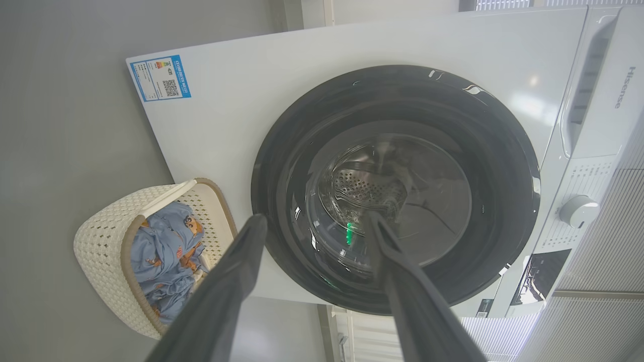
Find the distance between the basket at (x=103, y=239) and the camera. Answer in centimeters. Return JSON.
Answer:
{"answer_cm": 31}
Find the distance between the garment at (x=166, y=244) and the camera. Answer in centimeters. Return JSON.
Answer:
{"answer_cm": 41}
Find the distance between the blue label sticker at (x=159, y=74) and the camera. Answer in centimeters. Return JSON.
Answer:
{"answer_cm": 38}
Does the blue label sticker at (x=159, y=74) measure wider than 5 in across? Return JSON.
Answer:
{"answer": false}
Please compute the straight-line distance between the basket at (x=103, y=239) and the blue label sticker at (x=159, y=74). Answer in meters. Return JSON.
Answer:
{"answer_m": 0.25}
